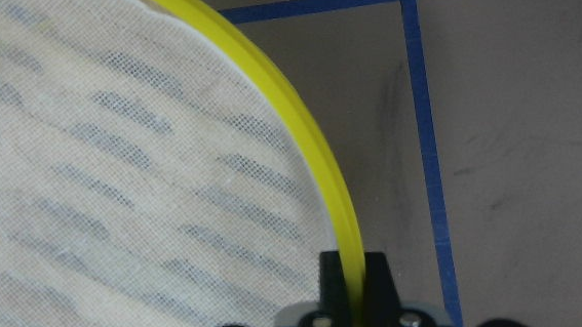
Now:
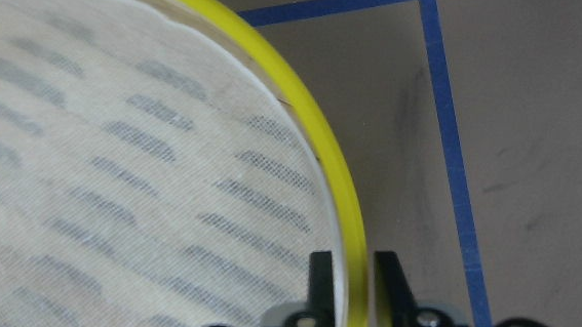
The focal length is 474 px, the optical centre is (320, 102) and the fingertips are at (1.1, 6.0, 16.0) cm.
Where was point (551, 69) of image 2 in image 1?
[518, 66]
